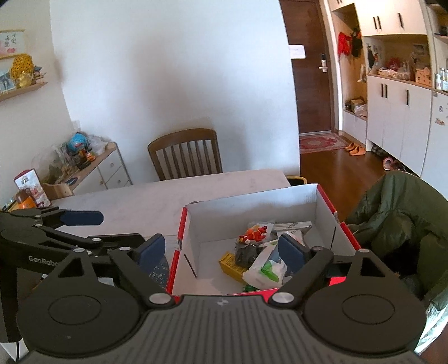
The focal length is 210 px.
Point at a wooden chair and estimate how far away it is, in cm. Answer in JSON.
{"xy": [186, 153], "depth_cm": 134.8}
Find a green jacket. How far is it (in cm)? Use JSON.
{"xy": [392, 213], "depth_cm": 49.5}
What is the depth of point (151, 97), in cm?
122.9
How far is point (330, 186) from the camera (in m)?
1.79
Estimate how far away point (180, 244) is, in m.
0.34
